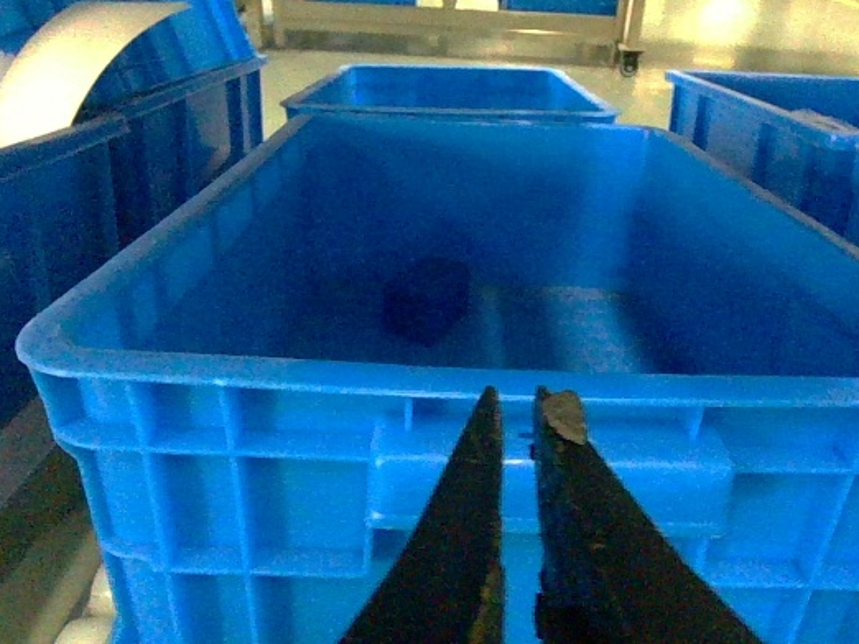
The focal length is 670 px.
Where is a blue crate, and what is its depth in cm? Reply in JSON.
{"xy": [364, 91], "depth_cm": 97.8}
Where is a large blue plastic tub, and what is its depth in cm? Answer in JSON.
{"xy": [257, 437], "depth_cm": 19.7}
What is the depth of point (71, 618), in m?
0.297
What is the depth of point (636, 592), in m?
0.063
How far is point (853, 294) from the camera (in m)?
0.288
